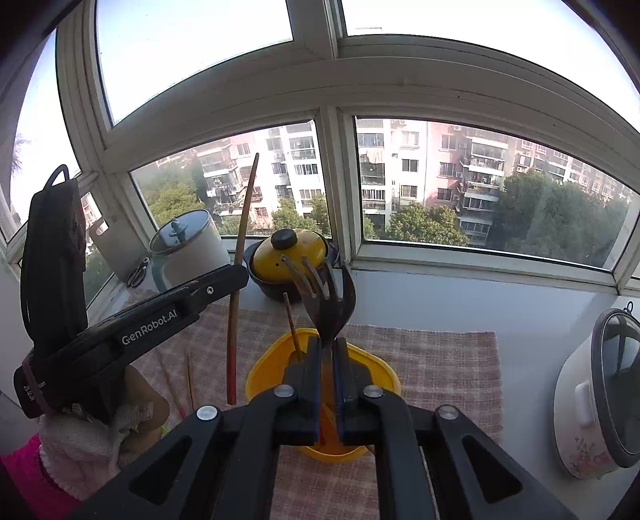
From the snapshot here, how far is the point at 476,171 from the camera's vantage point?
371mm

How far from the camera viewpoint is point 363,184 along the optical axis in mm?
463

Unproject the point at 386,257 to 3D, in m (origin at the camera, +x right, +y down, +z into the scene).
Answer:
(0.141, -0.048, 0.530)

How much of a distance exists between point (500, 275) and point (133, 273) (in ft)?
3.50

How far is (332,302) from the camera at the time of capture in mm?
132

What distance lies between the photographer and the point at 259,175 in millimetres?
503

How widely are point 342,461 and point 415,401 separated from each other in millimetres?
194

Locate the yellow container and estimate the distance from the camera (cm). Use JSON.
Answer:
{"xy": [260, 372], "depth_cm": 24.9}

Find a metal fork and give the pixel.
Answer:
(310, 280)

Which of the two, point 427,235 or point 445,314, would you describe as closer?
point 445,314

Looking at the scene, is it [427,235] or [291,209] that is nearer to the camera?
[427,235]

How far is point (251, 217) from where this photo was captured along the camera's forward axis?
0.60 m

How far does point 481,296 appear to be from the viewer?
436 mm

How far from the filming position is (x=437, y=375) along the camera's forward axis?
0.34 meters

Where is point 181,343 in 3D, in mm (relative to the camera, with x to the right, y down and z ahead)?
(-298, 136, 448)

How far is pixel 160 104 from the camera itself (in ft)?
1.10

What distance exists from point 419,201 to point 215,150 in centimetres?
46.5

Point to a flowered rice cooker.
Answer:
(596, 400)

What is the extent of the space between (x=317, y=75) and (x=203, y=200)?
1.492 feet
